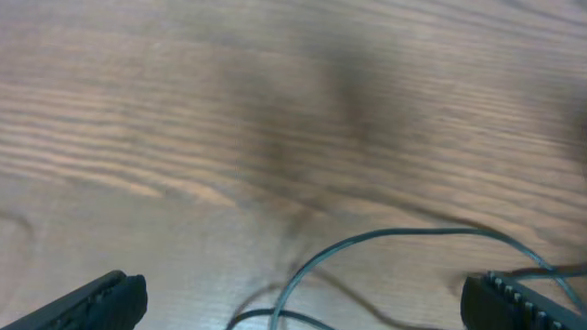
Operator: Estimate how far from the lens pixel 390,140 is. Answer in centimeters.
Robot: Around 29.8cm.
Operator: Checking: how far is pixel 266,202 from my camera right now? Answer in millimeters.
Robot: Around 285mm.
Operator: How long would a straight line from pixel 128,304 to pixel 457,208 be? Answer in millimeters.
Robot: 261mm
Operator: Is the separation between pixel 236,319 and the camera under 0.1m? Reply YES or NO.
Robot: NO
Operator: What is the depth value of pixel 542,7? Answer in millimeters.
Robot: 332mm.
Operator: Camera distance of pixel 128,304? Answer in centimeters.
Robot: It's about 8.6cm away.
